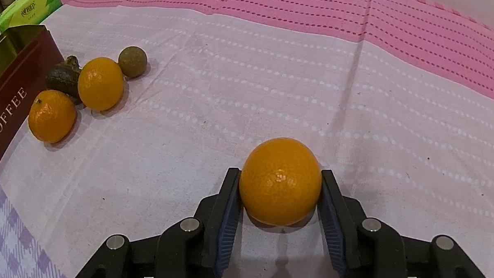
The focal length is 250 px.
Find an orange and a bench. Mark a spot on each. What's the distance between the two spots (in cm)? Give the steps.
Orange: pixel (280, 180), depth ≈ 9.6 cm
Bench: pixel (321, 88), depth ≈ 16.9 cm
Gap in the image plane ≈ 5.1 cm
Depth gap = 16.9 − 9.6 = 7.3 cm
Total distance = √(gap in the image plane² + depth gap²) = √(5.1² + 7.3²) = 8.9 cm
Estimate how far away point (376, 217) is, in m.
0.111
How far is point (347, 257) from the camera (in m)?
0.066
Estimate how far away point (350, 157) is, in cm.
13.3
